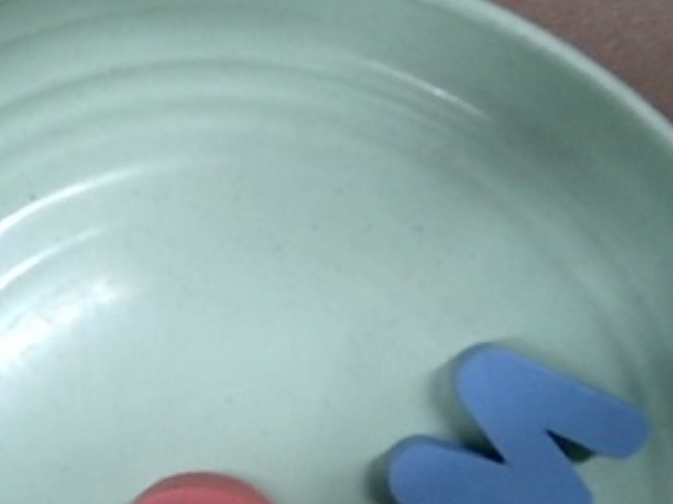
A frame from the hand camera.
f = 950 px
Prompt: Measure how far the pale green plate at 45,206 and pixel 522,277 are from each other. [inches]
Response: Around 3.2 inches

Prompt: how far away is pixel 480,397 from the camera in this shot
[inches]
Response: Around 6.2 inches

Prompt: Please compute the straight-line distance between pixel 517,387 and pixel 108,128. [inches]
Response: Around 3.2 inches

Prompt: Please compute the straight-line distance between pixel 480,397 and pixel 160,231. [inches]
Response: Around 2.4 inches

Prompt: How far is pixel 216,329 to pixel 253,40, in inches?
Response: Around 1.9 inches

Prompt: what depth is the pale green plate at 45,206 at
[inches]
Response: Around 6.3 inches

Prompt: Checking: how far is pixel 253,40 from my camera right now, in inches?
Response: Around 6.0 inches

